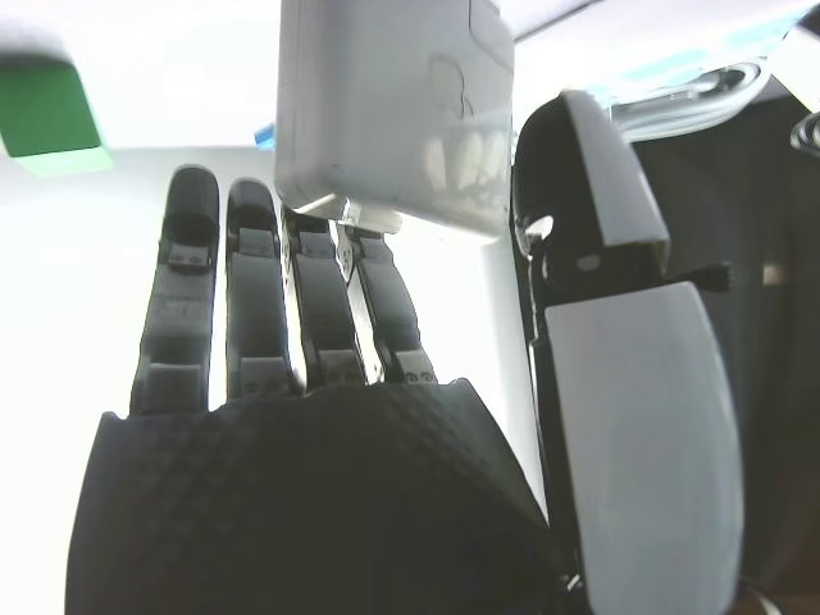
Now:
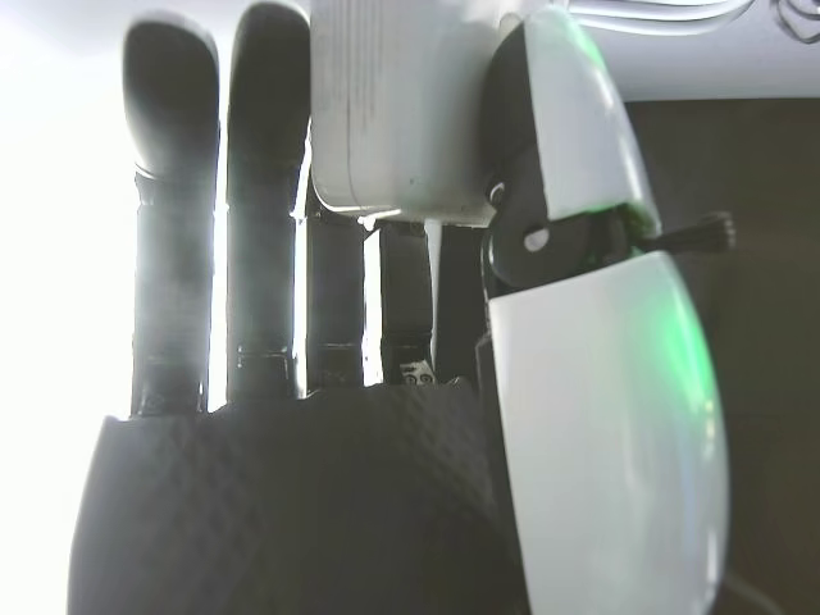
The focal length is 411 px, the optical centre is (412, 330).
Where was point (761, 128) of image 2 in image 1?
[781, 124]
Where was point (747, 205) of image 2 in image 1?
[787, 193]
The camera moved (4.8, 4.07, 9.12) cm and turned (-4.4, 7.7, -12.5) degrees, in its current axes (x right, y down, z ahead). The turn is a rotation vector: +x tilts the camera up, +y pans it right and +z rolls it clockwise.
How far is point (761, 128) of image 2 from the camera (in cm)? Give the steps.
In image 1: (781, 124)
Lens distortion: too large to triangulate
Depth by eye ≈ 51.0 cm
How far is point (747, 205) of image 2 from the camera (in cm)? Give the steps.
In image 1: (787, 193)
Lens distortion: too large to triangulate
Depth by eye ≈ 54.8 cm
